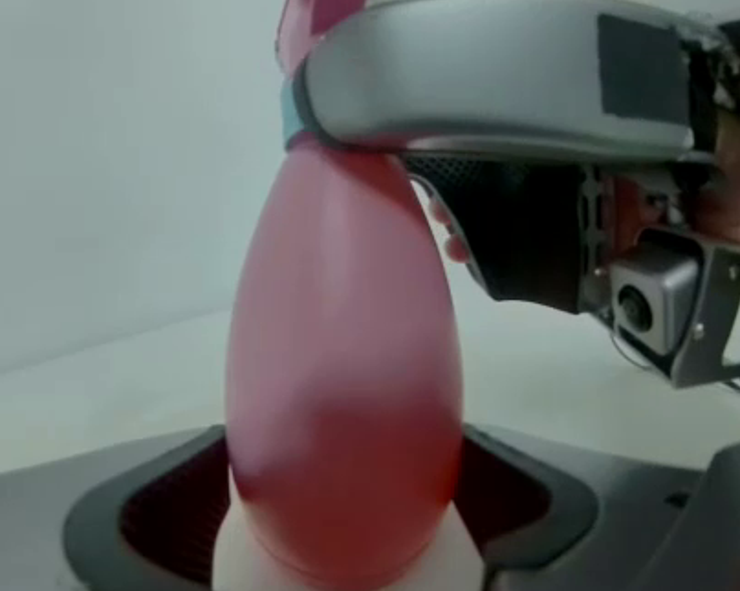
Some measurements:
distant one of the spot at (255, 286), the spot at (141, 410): The spot at (141, 410).
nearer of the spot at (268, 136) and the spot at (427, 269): The spot at (427, 269).
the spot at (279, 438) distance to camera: 7.3 centimetres.
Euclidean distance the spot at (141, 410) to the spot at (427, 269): 22.0 centimetres.
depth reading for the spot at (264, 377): 7.4 centimetres.
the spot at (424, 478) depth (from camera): 7.8 centimetres.
